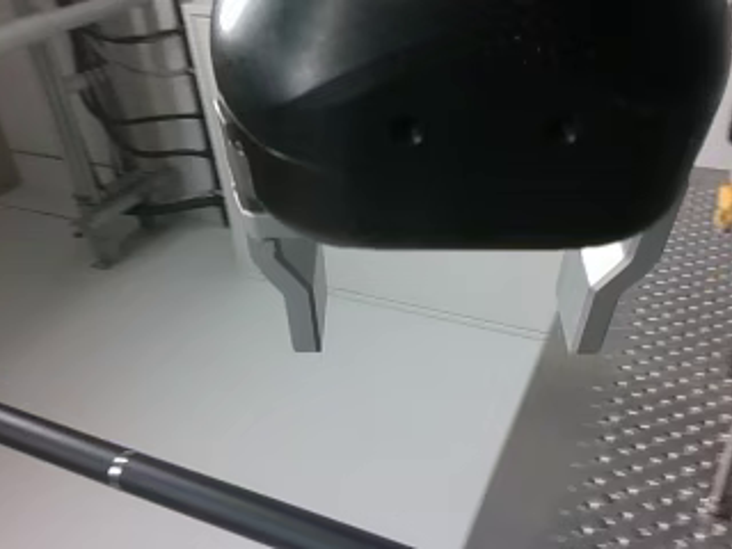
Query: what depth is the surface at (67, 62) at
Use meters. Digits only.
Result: 1.89
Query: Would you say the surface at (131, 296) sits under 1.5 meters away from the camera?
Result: nope
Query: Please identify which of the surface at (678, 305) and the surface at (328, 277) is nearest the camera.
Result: surface at (678, 305)
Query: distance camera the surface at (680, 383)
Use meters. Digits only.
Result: 0.51
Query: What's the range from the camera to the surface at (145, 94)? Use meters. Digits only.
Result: 2.04
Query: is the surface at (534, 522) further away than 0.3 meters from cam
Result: yep
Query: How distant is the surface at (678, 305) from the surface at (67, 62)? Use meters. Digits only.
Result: 1.78
